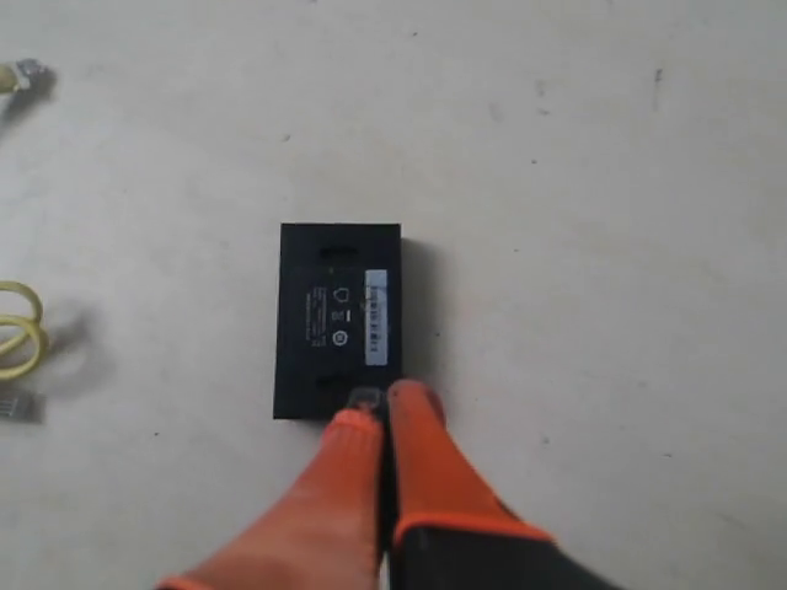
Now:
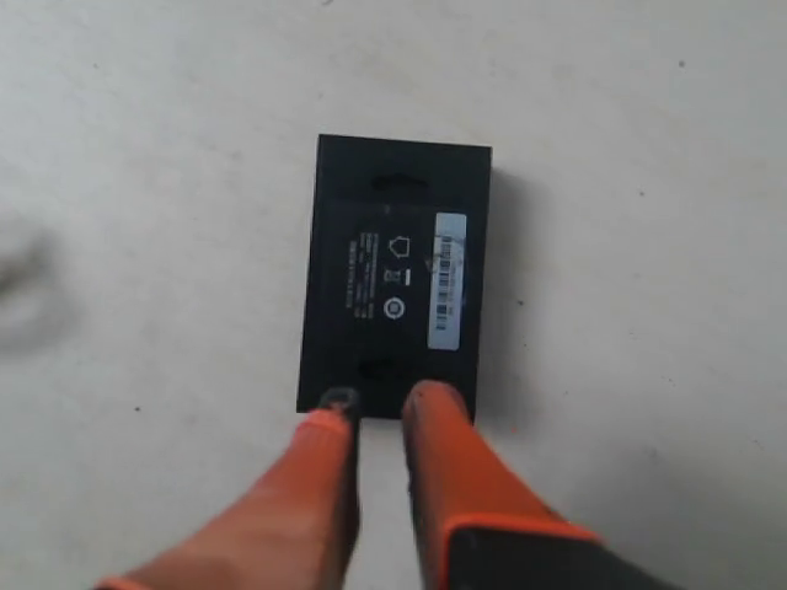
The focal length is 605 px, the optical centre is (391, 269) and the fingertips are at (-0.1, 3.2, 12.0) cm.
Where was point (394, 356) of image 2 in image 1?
[342, 372]
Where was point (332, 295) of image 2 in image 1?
[295, 332]
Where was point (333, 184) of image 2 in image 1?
[293, 256]
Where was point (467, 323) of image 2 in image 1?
[392, 345]
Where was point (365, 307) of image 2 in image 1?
[320, 339]
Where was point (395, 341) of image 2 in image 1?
[342, 361]
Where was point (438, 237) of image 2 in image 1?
[368, 287]
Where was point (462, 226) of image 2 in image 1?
[384, 278]
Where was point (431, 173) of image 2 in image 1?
[359, 244]
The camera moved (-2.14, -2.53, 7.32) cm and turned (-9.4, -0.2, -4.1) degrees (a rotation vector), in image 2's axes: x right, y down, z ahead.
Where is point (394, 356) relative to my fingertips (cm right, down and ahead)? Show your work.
Same point in image 1: (342, 372)
Lens distortion: small
With the camera's turn undone = (342, 372) rotated by (9.4, 0.2, 4.1) degrees = (341, 268)
Shift in y = 268 - 356 = -88 px
Pixels from centre = 268 - 269 = -1 px
Depth = (focal length * move down - pixels from centre * move ahead) / shift = (605 * (-2.53) - (-1) * 7.32) / (-88) = (-1530.65 - (-7.32)) / (-88) = -1523.33 / (-88) = 17.3 cm
Right of the camera = (x - centre x) * depth / focal length = (394 - 391) * 17.3 / 605 = 0.1 cm
Down from the camera = (y - centre y) * depth / focal length = (356 - 269) * 17.3 / 605 = 2.5 cm
Offset = (right, down, depth) - fingertips = (0.1, 2.5, 17.3) - (-0.1, 3.2, 12.0) = (0.2, -0.7, 5.3) cm
Between the fingers? no
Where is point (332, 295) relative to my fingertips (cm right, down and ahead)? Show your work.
Same point in image 1: (295, 332)
Lens distortion: small
With the camera's turn undone = (295, 332) rotated by (9.4, 0.2, 4.1) degrees = (297, 226)
Shift in y = 226 - 295 = -69 px
Pixels from centre = 226 - 269 = -43 px
Depth = (focal length * move down - pixels from centre * move ahead) / shift = (605 * (-2.53) - (-43) * 7.32) / (-69) = (-1530.65 - (-314.76)) / (-69) = -1215.89 / (-69) = 17.6 cm
Right of the camera = (x - centre x) * depth / focal length = (332 - 391) * 17.6 / 605 = -1.7 cm
Down from the camera = (y - centre y) * depth / focal length = (295 - 269) * 17.6 / 605 = 0.8 cm
Offset = (right, down, depth) - fingertips = (-1.7, 0.8, 17.6) - (-0.1, 3.2, 12.0) = (-1.6, -2.4, 5.6) cm
Between the fingers? no
